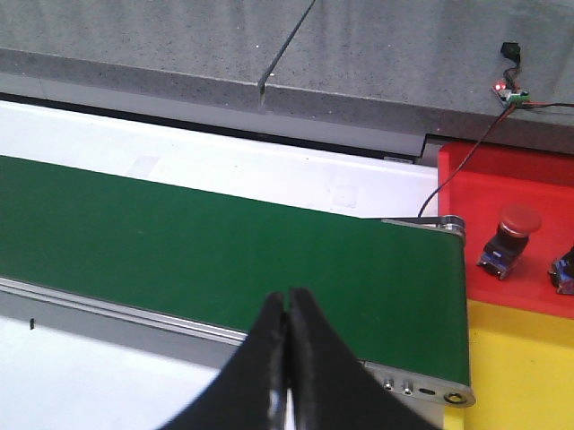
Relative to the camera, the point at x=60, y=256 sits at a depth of 39.9 centimetres.
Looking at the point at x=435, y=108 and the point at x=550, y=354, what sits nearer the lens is the point at x=550, y=354.
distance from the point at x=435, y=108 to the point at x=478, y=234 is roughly 15.8 centimetres
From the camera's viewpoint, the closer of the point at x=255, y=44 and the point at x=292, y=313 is the point at x=292, y=313.
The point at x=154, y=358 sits 40.3 centimetres from the camera.
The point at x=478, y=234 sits 51.6 centimetres from the camera.
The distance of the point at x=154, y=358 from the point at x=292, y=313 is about 34.7 centimetres.
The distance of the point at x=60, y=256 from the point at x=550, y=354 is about 45.1 centimetres.
